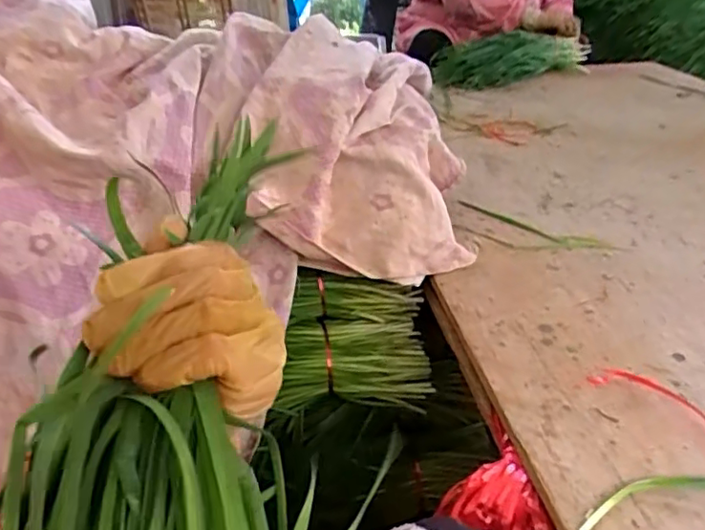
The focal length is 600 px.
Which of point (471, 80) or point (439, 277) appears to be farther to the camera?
point (471, 80)

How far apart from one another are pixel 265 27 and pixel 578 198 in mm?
489

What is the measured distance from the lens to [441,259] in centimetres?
65.3

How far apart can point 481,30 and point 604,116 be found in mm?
530

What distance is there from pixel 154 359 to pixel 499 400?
33.5 cm

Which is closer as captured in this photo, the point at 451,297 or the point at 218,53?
the point at 451,297

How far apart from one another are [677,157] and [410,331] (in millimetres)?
611

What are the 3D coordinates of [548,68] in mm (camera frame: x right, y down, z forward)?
(461, -461, 1416)

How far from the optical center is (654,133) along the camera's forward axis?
1.098 m

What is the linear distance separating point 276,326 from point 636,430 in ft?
1.096

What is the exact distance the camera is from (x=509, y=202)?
0.839m

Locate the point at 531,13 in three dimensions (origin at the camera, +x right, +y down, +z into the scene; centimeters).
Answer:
(45.2, -63.3, 152.2)

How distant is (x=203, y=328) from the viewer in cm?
24.5

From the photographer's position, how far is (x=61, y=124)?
2.139 ft

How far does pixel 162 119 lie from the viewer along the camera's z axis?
628 millimetres

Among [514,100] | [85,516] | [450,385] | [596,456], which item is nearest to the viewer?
[85,516]

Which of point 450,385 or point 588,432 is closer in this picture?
point 588,432

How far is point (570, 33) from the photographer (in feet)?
4.745

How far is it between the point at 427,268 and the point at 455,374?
0.220 m

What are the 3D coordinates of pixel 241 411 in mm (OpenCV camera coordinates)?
(-47, 62, 255)

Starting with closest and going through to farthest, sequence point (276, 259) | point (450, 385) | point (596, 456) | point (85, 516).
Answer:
1. point (85, 516)
2. point (596, 456)
3. point (276, 259)
4. point (450, 385)

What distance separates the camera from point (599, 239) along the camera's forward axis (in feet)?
2.464

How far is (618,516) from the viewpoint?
0.403m
